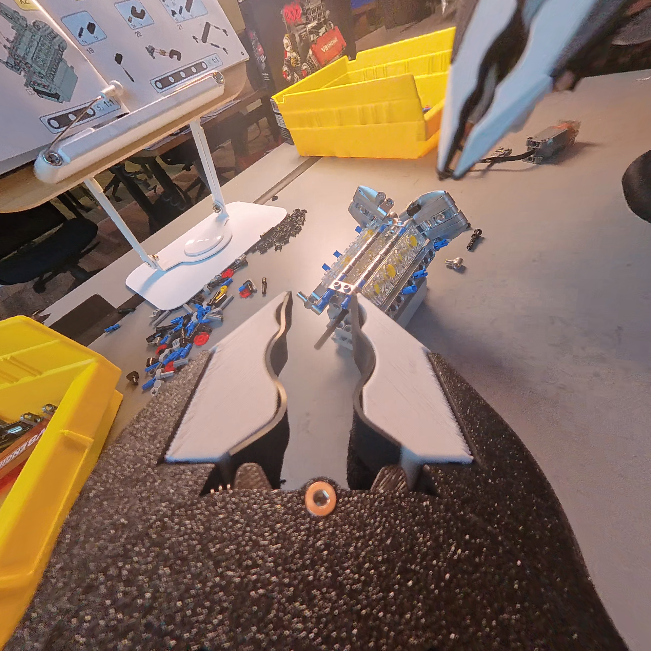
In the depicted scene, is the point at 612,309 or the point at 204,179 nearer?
the point at 612,309

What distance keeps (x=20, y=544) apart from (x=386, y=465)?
0.221m

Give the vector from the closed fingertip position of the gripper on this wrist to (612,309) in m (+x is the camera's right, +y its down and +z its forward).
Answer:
(0.199, 0.003, 0.037)

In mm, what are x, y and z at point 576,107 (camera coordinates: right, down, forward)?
(349, -303, 380)

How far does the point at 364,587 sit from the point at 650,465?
7.22 inches

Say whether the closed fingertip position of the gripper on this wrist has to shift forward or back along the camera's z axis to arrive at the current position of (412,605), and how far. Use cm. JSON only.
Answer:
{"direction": "back", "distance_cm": 11.3}

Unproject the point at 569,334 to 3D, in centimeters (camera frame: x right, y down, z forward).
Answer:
(16.7, 0.6, 18.7)

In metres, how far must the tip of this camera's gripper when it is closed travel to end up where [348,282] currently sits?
0.040

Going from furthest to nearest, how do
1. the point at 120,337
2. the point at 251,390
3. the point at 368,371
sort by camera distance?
the point at 120,337 → the point at 368,371 → the point at 251,390

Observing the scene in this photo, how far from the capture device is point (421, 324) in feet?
0.735

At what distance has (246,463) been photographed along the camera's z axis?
65 mm

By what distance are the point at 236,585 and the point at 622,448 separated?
19.7 cm

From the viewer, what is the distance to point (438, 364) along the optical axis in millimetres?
90

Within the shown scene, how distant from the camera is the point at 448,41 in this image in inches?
17.12

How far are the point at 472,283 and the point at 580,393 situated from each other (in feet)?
0.360

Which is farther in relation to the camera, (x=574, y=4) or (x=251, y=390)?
(x=574, y=4)

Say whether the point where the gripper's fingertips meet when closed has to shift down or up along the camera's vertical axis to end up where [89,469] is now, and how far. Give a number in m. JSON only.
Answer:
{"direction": "down", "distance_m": 0.123}

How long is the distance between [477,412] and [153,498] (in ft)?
0.260

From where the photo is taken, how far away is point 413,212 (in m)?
0.189

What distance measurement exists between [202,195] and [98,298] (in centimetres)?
248.0

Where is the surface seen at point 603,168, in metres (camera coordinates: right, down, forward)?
(0.289, -0.163, 0.284)

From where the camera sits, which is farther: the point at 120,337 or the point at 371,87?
the point at 371,87

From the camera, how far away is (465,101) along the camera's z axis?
18.4 cm

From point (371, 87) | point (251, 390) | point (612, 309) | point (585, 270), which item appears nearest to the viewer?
point (251, 390)

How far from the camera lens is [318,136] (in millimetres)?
483

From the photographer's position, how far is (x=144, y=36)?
265mm

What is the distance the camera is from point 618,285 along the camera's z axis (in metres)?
0.199
